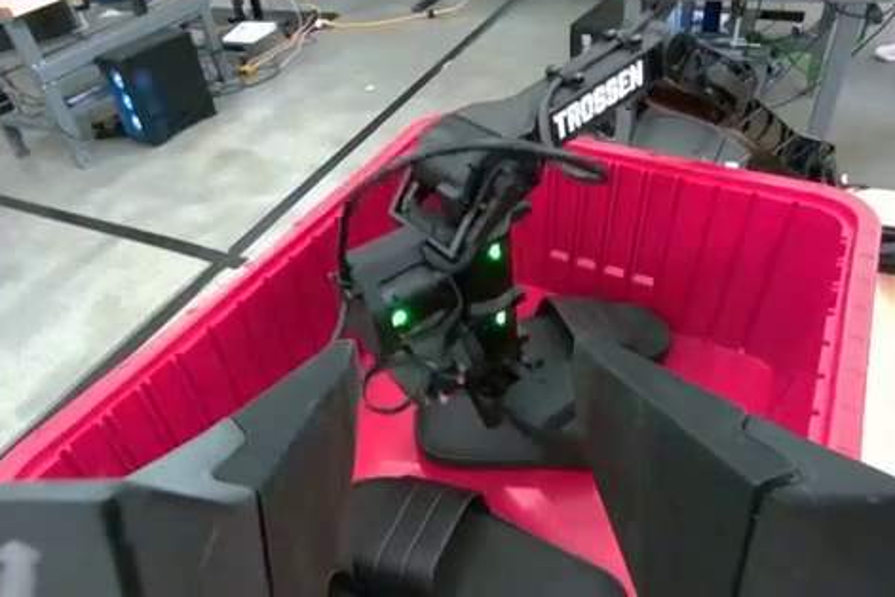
### Find the gripper displacement, left-right and up-down in the camera view, that aligns it with the strap.
[A] left 1 centimeter and up 30 centimeters
[B] left 1 centimeter and down 30 centimeters
B

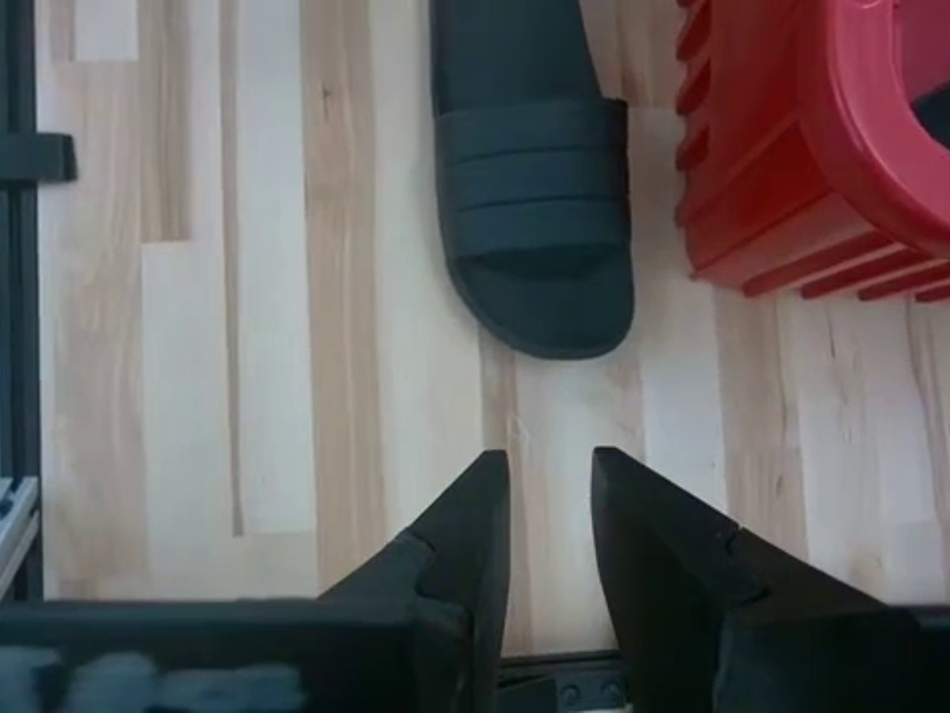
### Find the gripper displacement, left-right and up-down in the camera view, that aligns it with the strap at pixel column 2, row 161.
[A] right 27 centimeters and up 4 centimeters
[B] left 27 centimeters and up 4 centimeters
[C] right 27 centimeters and down 4 centimeters
[D] left 27 centimeters and down 4 centimeters
B

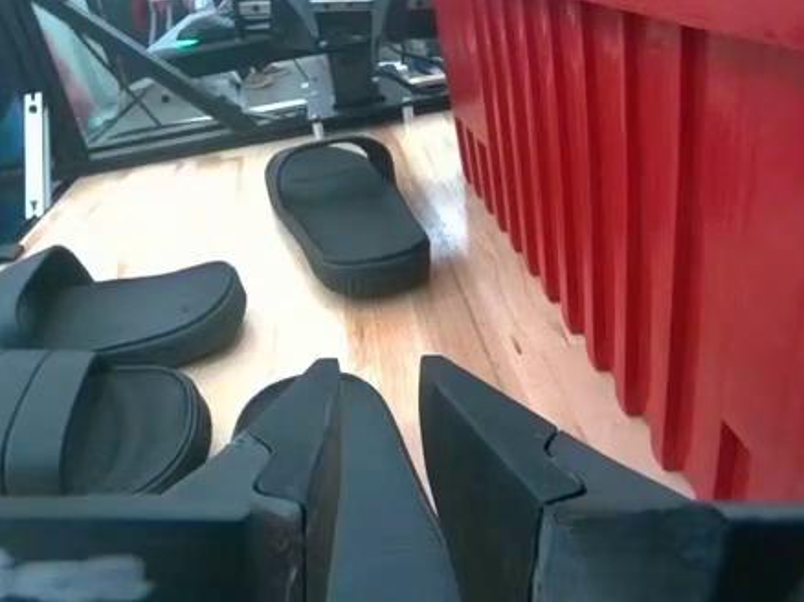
### Find the gripper displacement, left-right and up-down in the camera view, that aligns it with the bin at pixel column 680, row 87.
[A] right 8 centimeters and up 5 centimeters
[B] left 8 centimeters and down 5 centimeters
[C] left 8 centimeters and up 5 centimeters
[D] right 8 centimeters and down 5 centimeters
A

